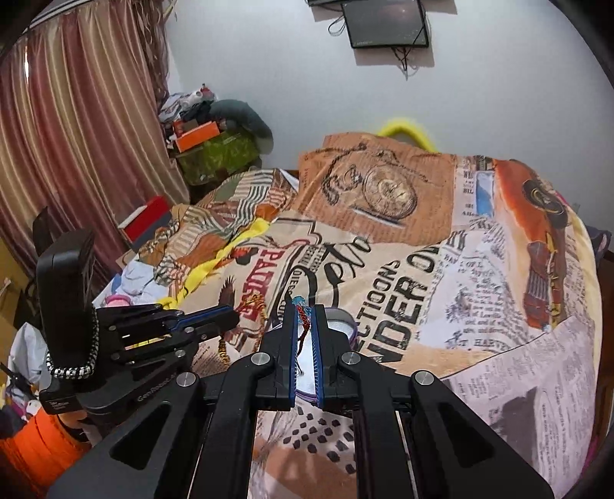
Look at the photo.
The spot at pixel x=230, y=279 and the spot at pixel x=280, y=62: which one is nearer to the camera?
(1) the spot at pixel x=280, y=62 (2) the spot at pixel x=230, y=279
2
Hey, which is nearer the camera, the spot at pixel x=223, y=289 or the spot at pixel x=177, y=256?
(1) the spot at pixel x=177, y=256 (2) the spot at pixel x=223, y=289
2
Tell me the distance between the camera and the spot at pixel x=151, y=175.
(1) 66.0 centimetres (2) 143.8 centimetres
2
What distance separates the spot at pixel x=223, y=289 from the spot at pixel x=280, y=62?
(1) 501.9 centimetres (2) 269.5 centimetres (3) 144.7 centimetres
3
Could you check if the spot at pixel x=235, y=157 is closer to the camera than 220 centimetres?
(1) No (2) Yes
2
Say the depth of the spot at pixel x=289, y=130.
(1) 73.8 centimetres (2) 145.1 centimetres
2
